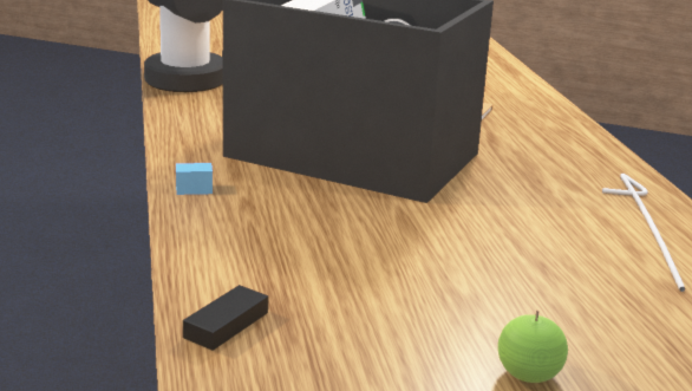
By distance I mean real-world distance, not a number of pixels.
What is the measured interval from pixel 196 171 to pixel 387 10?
0.370 meters

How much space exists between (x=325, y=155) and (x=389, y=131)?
0.328 ft

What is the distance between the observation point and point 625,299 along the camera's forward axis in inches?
42.77

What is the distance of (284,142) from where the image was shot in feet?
4.427

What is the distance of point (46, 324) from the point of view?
2.718 metres

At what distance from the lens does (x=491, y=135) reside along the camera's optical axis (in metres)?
1.528

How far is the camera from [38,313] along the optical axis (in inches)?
108.88

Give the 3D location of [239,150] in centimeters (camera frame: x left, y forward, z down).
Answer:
(14.5, 138.6, -6.1)

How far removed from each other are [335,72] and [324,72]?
0.017 meters

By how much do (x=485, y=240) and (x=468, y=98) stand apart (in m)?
0.238

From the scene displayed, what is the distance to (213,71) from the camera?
1655mm

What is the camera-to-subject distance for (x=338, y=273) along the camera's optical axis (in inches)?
43.63

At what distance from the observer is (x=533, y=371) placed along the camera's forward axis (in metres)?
0.909

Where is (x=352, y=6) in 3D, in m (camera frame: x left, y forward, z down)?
(-0.009, 1.374, -0.255)

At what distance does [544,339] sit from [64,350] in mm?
1941

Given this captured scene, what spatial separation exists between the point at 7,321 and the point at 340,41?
5.879 ft

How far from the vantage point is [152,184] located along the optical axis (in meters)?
1.302

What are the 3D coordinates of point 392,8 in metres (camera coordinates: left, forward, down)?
(-0.065, 1.423, -0.260)
